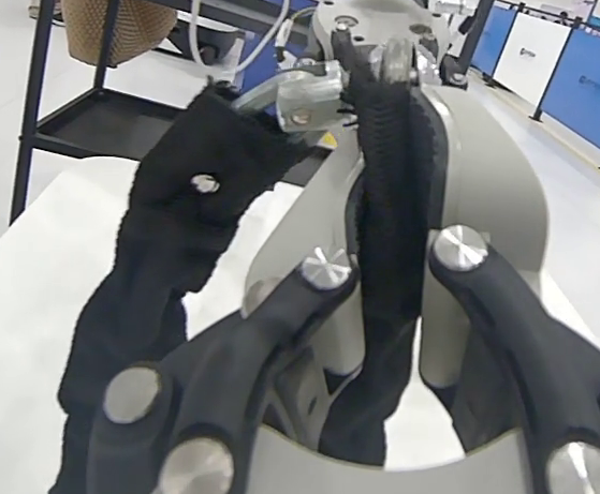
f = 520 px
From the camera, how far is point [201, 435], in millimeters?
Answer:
71mm
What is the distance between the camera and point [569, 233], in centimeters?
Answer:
253.4cm
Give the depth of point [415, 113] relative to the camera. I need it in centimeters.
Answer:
9.8cm
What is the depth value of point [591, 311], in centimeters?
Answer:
193.2cm
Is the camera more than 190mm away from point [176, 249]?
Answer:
no
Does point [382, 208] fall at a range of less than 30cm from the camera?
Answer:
yes
